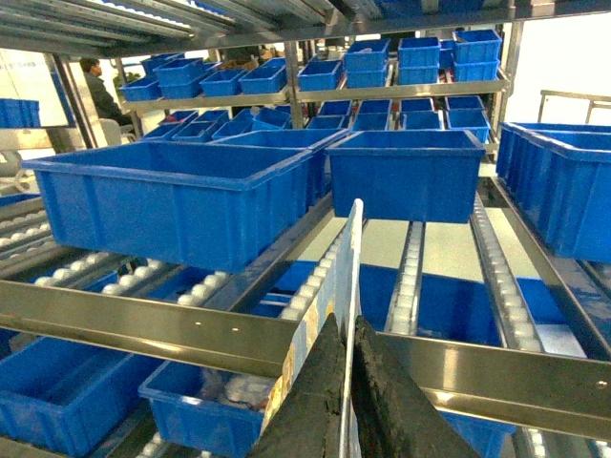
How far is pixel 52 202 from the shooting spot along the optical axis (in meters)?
0.761

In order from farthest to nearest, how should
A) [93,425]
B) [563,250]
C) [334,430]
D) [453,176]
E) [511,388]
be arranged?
1. [93,425]
2. [453,176]
3. [563,250]
4. [511,388]
5. [334,430]

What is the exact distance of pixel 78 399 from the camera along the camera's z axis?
3.019 ft

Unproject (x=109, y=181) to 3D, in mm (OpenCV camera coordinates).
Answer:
(-373, -101, 689)

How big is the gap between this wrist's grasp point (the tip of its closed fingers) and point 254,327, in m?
0.410

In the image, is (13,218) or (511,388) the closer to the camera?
(511,388)

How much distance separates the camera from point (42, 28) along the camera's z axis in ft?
3.355

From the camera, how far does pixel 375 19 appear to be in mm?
1019

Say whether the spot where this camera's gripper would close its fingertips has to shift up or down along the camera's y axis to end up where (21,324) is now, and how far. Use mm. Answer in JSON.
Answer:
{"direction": "down", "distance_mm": 121}

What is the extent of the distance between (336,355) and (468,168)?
79.5 centimetres

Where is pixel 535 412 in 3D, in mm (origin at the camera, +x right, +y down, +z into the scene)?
(238, 190, 413)

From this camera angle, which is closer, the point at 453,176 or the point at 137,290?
the point at 137,290

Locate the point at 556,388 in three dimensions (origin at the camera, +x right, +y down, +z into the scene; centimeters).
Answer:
(25.8, 16.3, 41.0)

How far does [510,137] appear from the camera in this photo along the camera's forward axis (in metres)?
0.983

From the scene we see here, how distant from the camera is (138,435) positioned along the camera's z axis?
1023 millimetres

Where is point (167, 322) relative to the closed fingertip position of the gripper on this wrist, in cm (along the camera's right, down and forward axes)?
(-21.7, 9.8, 43.6)

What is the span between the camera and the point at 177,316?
528 millimetres

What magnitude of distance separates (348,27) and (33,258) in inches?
38.03

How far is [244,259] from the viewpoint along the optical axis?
647mm

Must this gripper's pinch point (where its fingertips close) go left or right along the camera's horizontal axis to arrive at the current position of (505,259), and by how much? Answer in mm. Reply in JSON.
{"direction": "right", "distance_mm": 342}

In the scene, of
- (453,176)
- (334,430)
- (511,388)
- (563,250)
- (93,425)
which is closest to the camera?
(334,430)

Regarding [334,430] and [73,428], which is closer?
[334,430]

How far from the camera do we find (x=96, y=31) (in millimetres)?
1079

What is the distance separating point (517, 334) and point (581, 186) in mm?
247

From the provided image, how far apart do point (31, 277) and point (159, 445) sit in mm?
550

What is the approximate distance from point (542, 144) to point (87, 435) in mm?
1219

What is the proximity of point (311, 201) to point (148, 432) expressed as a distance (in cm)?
76.9
